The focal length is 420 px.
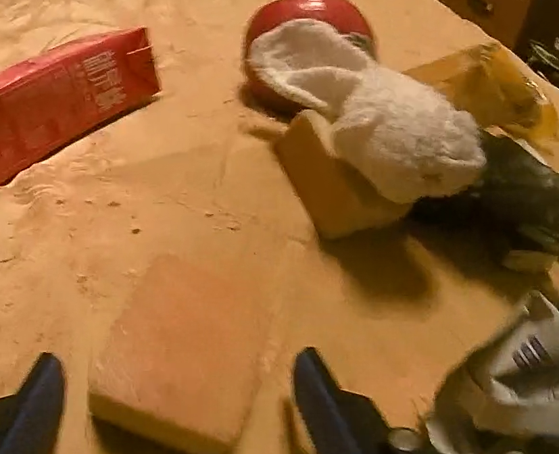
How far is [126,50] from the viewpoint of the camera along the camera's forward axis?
18.2cm

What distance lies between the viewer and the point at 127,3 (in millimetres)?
364

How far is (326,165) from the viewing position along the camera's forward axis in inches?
6.56

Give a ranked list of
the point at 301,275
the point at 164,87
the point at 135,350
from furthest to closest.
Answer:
the point at 164,87
the point at 301,275
the point at 135,350

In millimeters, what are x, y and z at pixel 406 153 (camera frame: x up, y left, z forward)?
(26, -46, 143)

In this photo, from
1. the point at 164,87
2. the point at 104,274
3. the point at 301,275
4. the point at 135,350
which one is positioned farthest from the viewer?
the point at 164,87

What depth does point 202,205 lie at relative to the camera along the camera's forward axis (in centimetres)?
16.8

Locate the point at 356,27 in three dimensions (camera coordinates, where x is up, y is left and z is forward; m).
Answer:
(0.104, -0.045, 0.199)

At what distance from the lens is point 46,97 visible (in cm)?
15.6

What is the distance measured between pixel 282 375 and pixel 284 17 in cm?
16.6

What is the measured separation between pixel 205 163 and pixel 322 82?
65 millimetres

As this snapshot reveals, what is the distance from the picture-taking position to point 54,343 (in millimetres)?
114

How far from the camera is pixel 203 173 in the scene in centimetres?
18.0

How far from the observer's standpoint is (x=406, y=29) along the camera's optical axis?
1.524 feet

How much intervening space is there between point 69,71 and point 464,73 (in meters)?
0.172

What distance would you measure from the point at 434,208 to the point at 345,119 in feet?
0.234

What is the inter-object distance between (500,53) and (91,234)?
0.184 metres

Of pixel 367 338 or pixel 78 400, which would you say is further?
pixel 367 338

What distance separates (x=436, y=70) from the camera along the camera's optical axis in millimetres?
171

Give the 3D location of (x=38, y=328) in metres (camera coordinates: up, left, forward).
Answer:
(-0.033, 0.077, 0.115)

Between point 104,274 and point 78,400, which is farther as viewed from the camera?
point 104,274

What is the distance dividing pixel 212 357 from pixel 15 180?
120 mm

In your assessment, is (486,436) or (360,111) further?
(360,111)
